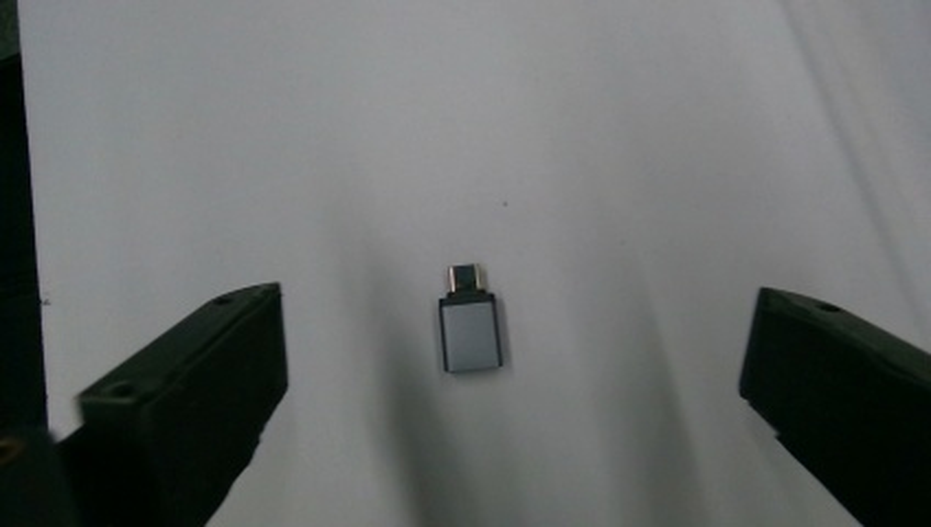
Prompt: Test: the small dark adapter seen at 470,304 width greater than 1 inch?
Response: No.

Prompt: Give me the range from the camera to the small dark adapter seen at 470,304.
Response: 120 millimeters.

